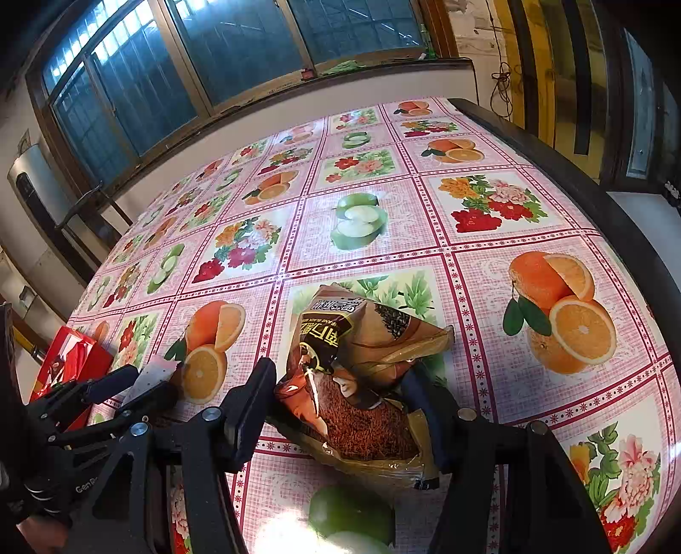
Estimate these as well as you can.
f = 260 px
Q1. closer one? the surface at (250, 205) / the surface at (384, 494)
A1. the surface at (384, 494)

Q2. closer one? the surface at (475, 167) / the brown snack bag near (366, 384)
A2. the brown snack bag near (366, 384)

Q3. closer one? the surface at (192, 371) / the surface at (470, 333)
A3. the surface at (470, 333)

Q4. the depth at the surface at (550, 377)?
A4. 9 centimetres

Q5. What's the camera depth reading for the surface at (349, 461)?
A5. 8 centimetres

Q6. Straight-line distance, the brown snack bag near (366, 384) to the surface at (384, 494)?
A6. 5 centimetres

